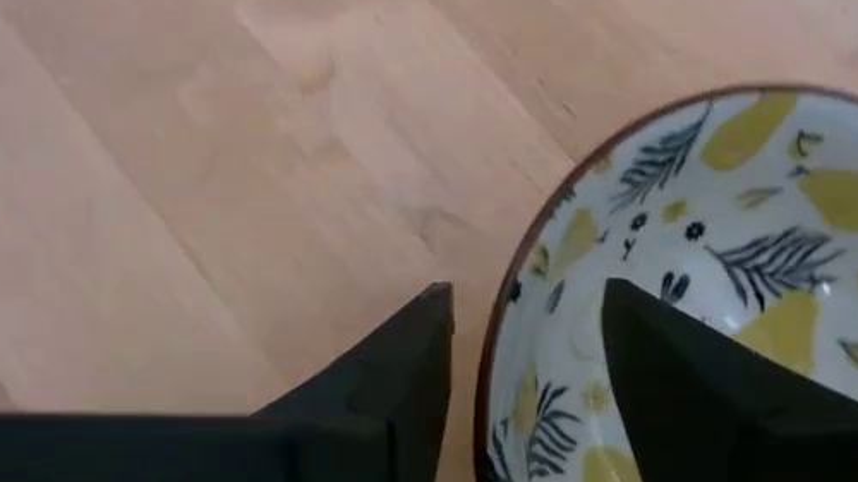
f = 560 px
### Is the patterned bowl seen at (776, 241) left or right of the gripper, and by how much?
It comes to 6.1 cm to the right.

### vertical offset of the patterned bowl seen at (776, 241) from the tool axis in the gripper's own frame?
Move 0.3 cm up.

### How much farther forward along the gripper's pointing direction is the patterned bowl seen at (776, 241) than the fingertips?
2.2 cm from the fingertips.

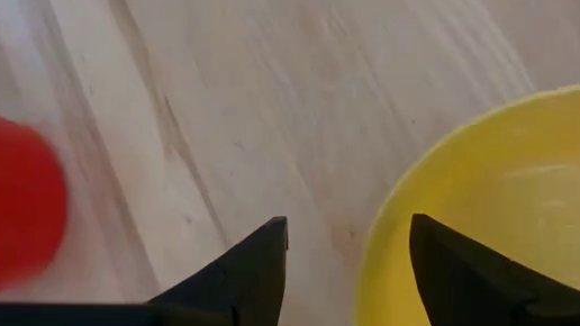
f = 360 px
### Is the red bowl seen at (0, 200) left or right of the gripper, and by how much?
It comes to 15.2 cm to the left.

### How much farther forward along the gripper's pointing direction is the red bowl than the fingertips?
5.2 cm from the fingertips.

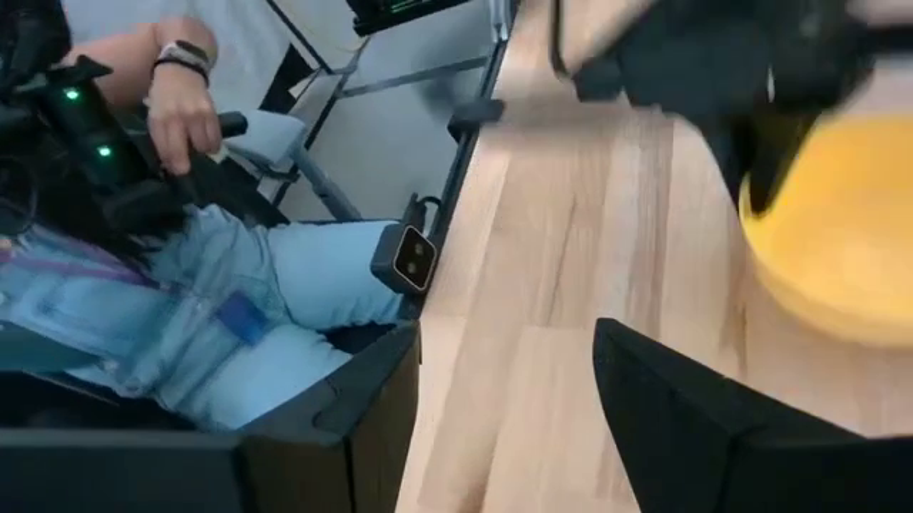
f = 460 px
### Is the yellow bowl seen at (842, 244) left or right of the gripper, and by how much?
It comes to 20.6 cm to the right.

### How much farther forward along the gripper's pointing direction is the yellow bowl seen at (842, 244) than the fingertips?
14.8 cm from the fingertips.

